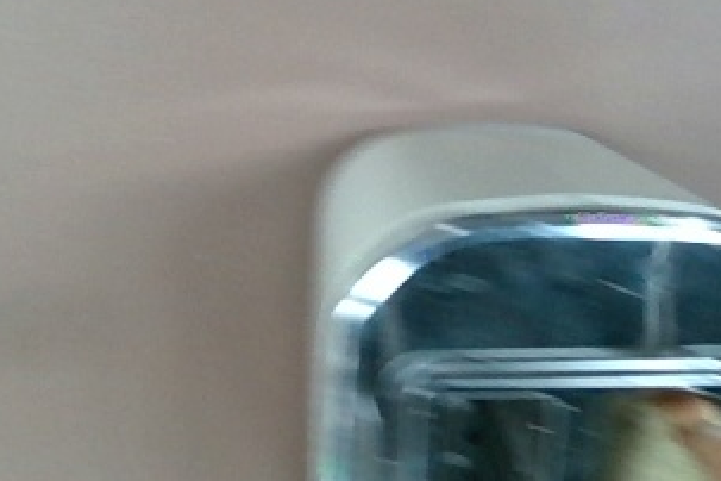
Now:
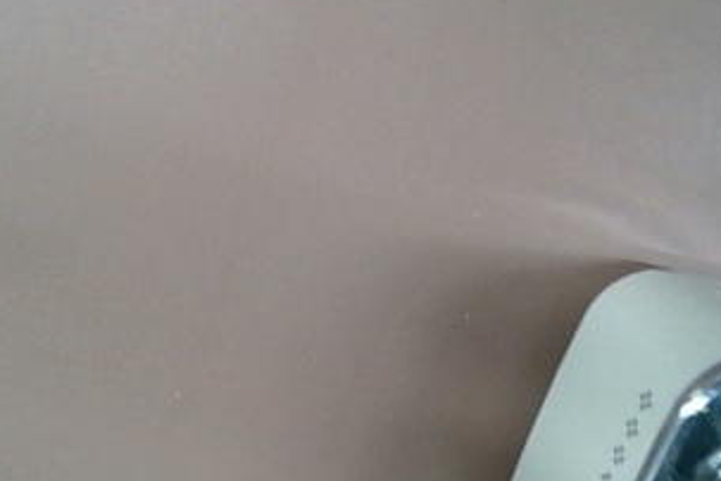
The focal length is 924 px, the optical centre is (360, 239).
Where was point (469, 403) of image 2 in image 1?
[240, 348]
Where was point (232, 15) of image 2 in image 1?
out of view
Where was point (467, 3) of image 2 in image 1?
out of view
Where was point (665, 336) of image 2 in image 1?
[345, 231]
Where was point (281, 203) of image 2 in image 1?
out of view
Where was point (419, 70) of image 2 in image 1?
out of view
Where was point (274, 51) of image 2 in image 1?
out of view
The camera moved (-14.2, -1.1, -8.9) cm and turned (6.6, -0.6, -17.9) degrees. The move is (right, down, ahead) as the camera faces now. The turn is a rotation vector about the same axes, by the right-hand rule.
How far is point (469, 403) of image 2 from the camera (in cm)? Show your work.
Match in image 1: (240, 348)
Lens distortion: small
With the camera's turn undone = (240, 348) rotated by (-6.6, 0.6, 17.9) degrees = (203, 414)
Parallax in x = 203 - 469 = -266 px
Pixels from centre = 203 - 360 = -157 px
Depth = (focal length · move right - pixels from centre · move ahead) / parallax = (924 · (-14.2) - (-157) · (-8.9)) / (-266) = (-13120.8 - 1397.3) / (-266) = -14518.1 / (-266) = 54.6 cm
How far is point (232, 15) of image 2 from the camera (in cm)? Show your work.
Match in image 1: out of view, so can't triangulate
Depth by eye ≈ 50.2 cm
